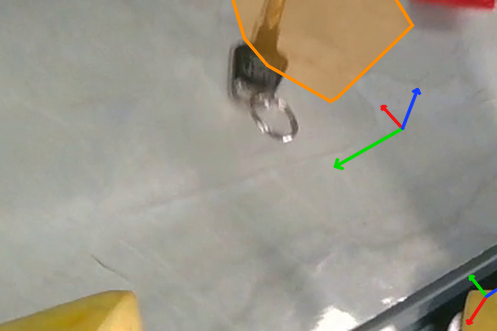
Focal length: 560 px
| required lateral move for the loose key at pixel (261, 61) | Left. |
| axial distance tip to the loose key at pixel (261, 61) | 120 mm. |
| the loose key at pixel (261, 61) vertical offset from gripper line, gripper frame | Up 1 mm. |
